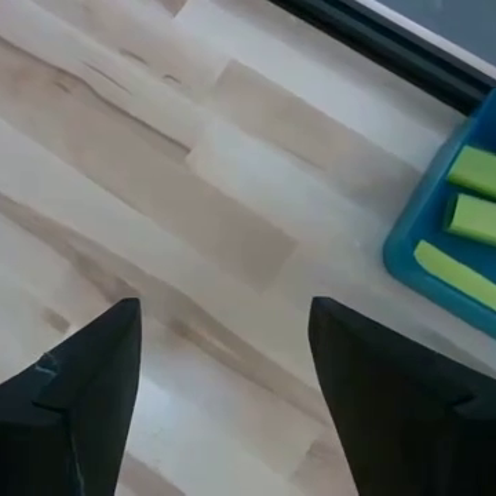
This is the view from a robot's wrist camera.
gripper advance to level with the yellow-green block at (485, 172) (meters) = 0.190
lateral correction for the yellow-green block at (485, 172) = right
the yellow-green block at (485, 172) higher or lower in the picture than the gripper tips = higher
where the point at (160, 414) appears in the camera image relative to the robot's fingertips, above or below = below
